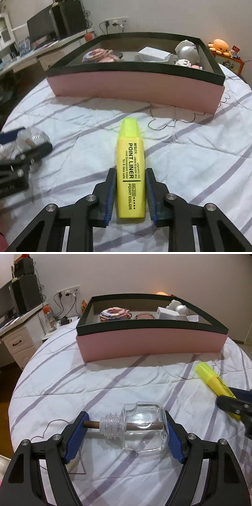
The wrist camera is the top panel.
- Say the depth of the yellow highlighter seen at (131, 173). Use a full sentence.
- From the lens, the yellow highlighter seen at (131, 173) is about 10.5 centimeters away.
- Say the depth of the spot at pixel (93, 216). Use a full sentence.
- From the lens, the spot at pixel (93, 216) is about 6.3 centimeters away.
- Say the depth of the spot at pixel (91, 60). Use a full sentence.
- From the lens, the spot at pixel (91, 60) is about 22.6 centimeters away.
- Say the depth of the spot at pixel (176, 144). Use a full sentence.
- From the lens, the spot at pixel (176, 144) is about 12.7 centimeters away.
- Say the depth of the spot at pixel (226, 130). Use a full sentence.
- From the lens, the spot at pixel (226, 130) is about 12.8 centimeters away.
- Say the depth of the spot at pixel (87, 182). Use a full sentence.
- From the lens, the spot at pixel (87, 182) is about 11.2 centimeters away.
